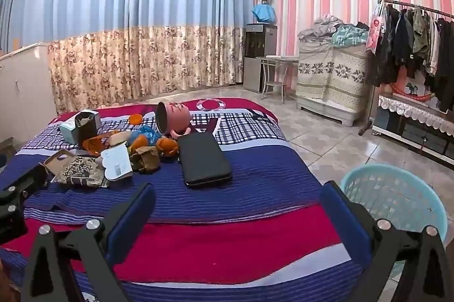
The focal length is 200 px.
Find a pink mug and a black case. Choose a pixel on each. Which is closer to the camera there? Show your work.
Pink mug: at (172, 116), depth ≈ 42.5 cm
Black case: at (204, 164), depth ≈ 33.0 cm
Depths: 33.0 < 42.5
Answer: black case
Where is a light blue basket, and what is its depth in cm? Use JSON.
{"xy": [389, 192], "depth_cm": 34.2}
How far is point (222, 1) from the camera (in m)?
2.530
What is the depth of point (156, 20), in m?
2.123
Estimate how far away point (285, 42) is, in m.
2.681
